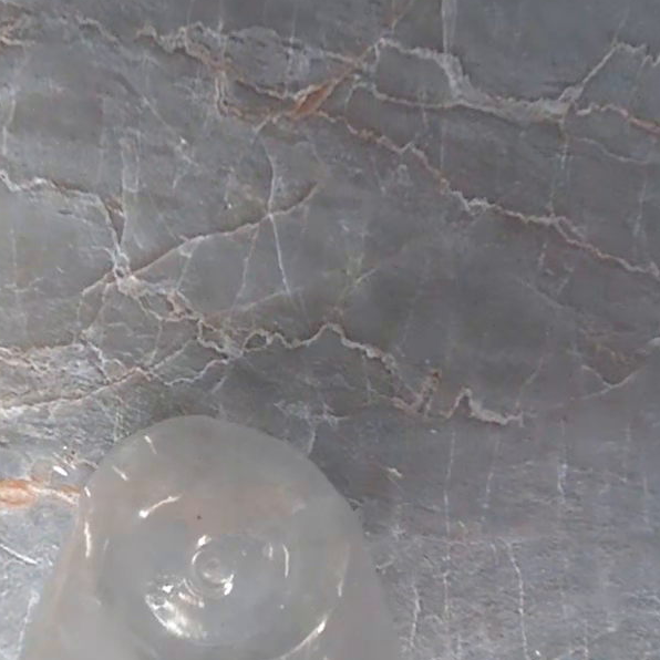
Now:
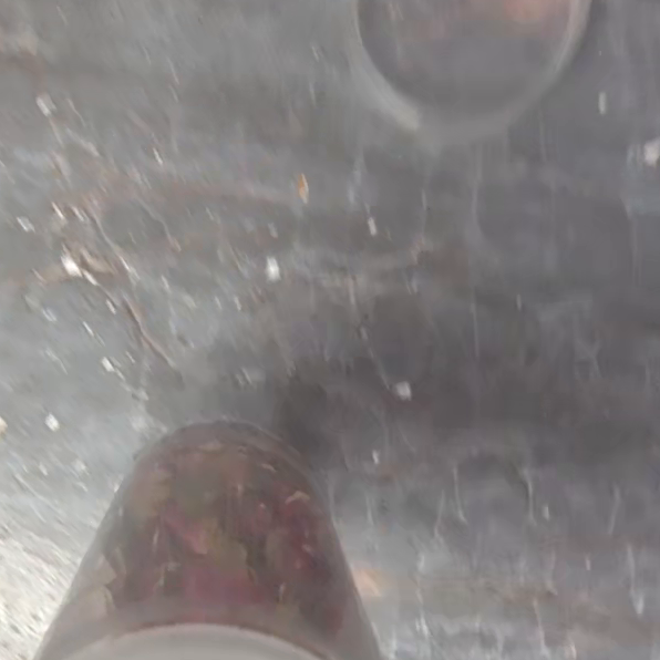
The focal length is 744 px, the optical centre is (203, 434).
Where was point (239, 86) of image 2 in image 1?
out of view
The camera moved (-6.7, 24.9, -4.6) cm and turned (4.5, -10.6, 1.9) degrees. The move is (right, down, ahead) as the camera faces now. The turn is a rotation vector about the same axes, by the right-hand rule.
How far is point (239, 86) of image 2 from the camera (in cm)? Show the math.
In image 1: out of view, so can't triangulate
Estimated depth ≈ 22.9 cm
